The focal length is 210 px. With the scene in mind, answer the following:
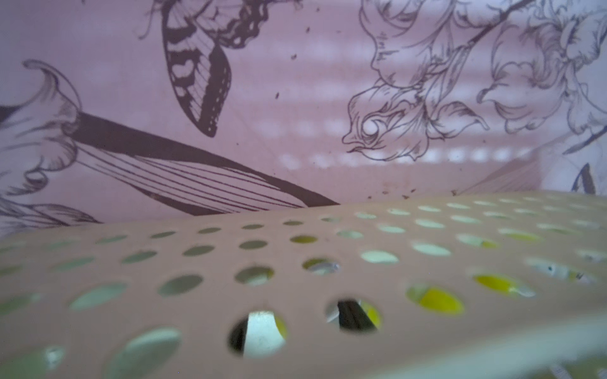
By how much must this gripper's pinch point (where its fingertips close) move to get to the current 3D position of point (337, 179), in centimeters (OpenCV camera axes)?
(2.1, -5.3, 0.6)

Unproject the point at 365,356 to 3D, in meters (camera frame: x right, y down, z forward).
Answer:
(0.011, 0.024, 0.032)

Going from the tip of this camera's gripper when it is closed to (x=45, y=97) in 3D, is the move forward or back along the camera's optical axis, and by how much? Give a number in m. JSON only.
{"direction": "back", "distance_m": 0.021}

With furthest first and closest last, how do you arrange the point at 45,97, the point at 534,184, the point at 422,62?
the point at 534,184 > the point at 422,62 > the point at 45,97

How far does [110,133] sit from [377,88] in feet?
0.364

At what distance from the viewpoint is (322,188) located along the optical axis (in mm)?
100

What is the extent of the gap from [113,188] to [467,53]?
0.168m

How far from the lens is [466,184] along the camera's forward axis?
0.116 metres

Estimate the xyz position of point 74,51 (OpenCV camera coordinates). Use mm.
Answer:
(-76, -44, 74)

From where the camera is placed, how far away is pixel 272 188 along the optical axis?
9.6 centimetres

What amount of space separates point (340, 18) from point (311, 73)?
0.024m

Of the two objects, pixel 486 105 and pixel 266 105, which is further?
pixel 486 105

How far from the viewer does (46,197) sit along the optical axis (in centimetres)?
8.0

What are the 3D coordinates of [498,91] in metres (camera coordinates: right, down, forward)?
(0.106, -0.046, 0.110)

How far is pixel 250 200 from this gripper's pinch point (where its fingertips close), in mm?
48

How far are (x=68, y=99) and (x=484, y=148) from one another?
18.8 cm

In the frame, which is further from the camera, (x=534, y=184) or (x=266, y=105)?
(x=534, y=184)

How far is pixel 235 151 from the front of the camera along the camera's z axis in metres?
0.090

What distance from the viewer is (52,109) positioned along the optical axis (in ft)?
0.248

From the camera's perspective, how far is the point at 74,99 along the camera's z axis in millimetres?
76

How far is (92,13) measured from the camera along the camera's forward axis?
73mm

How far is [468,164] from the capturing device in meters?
0.114

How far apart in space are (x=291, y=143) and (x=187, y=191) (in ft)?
0.157

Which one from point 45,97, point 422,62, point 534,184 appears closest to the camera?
point 45,97

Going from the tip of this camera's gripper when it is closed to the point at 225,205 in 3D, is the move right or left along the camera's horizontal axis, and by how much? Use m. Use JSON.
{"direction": "left", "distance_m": 0.030}

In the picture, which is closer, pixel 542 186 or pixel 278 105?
pixel 278 105

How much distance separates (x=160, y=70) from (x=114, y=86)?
0.056 feet
